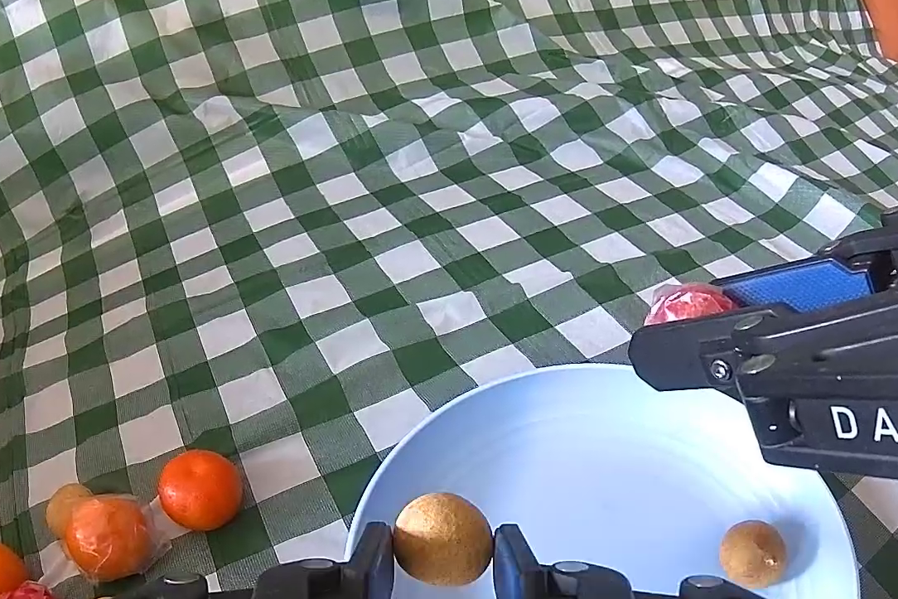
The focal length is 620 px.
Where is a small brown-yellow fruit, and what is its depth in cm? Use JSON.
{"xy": [442, 533], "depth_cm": 14.5}
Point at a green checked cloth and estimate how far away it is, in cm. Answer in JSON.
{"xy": [253, 148], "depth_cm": 45.6}
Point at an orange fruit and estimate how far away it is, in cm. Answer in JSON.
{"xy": [198, 485], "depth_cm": 24.8}
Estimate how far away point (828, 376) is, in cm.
8.3
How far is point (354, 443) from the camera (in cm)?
29.3
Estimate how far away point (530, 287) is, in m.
0.366
